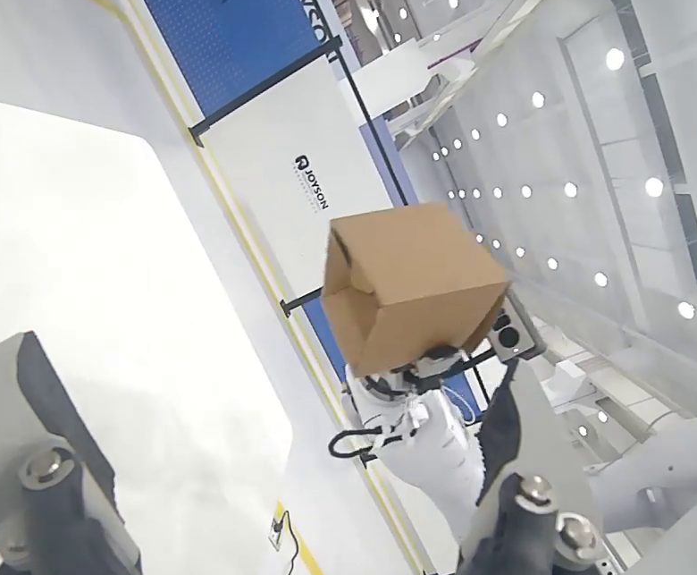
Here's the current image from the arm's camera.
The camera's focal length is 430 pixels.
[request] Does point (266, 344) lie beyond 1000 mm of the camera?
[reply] Yes
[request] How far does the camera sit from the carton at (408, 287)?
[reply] 24.8 cm
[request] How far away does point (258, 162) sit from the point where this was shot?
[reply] 312.0 cm
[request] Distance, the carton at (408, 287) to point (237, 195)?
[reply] 312.2 cm
